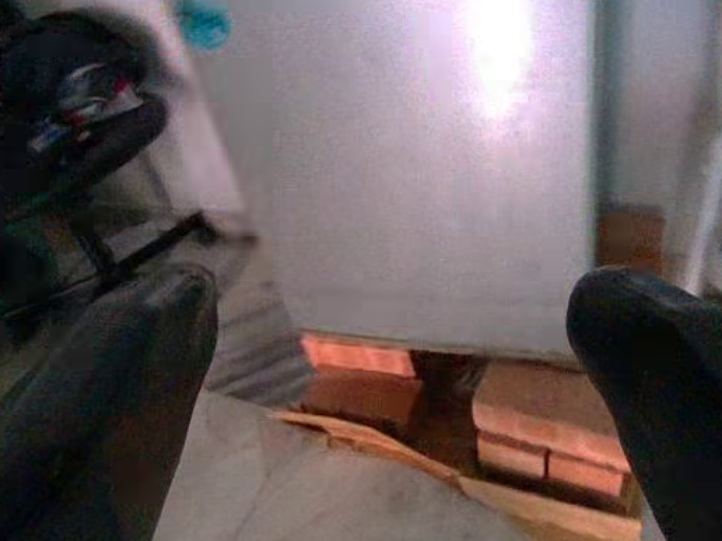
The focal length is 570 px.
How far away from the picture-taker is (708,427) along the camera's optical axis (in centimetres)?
6.8

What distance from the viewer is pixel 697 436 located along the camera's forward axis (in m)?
0.07

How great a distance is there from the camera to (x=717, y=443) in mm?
67

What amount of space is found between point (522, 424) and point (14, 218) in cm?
89.9

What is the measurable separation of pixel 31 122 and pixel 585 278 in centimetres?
115.1

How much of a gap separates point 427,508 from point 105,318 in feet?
2.87

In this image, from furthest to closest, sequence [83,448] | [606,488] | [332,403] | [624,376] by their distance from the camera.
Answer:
[332,403]
[606,488]
[624,376]
[83,448]

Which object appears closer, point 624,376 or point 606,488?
point 624,376

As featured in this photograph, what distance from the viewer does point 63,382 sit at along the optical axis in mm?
63

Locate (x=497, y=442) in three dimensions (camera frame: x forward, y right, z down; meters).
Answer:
(0.807, 0.191, 0.242)

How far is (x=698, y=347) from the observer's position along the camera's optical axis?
71mm

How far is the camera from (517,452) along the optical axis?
79.3 centimetres

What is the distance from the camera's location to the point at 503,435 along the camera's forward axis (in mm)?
799

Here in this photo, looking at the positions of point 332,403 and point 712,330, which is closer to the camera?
point 712,330

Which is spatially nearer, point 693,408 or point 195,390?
point 693,408

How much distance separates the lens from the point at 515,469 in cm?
80.5

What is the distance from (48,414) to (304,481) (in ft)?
3.09

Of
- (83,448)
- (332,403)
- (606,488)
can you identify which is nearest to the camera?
(83,448)

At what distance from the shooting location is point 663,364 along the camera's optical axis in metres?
0.08

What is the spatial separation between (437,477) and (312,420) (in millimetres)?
227

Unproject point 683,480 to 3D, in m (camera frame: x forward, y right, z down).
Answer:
(0.074, 0.042, 0.027)

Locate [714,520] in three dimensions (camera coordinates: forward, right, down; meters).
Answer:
(0.069, 0.042, 0.030)

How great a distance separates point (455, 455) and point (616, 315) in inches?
32.84
